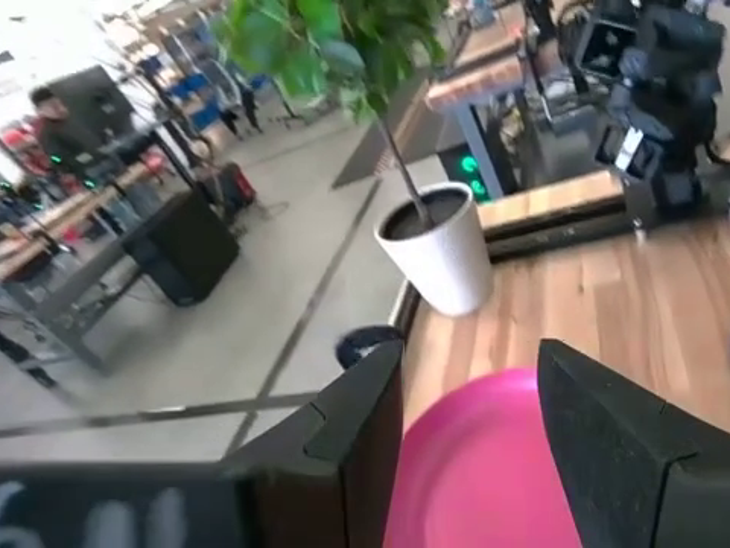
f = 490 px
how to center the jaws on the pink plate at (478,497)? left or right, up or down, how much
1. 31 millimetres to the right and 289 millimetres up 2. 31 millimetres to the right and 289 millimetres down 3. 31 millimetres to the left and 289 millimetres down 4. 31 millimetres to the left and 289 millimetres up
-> 2. 31 millimetres to the right and 289 millimetres down
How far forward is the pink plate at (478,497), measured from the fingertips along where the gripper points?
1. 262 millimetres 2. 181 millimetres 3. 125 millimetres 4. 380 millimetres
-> 1. 262 millimetres
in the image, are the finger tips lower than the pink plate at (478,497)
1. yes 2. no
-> 2. no
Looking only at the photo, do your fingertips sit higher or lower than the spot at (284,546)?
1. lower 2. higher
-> 2. higher
